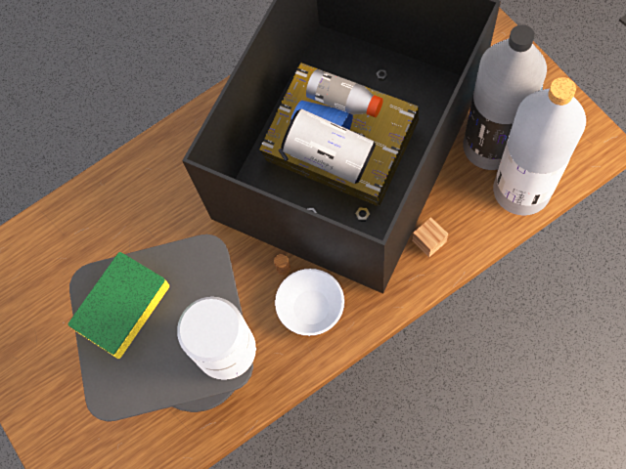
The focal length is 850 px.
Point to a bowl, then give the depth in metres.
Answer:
(309,302), 1.295 metres

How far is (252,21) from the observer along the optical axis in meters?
2.325

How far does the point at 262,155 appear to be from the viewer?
1.388 metres

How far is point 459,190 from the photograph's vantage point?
134.7cm

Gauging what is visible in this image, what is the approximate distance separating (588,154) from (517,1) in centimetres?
106.3

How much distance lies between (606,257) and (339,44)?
0.942m

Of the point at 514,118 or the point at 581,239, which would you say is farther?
the point at 581,239

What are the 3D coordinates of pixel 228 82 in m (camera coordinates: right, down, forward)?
(-0.119, -0.214, 1.191)

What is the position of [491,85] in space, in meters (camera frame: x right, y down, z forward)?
(0.237, -0.198, 1.141)

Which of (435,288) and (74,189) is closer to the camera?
(435,288)

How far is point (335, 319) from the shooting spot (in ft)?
4.105

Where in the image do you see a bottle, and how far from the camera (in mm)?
[539, 148], 1113 mm

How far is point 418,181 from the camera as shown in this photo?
114.8cm

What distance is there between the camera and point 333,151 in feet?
3.875

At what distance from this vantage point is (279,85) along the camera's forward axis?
139.6 cm

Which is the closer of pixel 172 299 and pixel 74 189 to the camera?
pixel 172 299

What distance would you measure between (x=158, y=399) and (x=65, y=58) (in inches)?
61.52

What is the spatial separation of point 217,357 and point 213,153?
0.411 meters

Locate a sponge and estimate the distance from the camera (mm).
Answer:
[118,305], 1030 mm

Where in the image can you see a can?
[216, 337]

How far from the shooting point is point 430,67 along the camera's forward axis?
4.669 ft
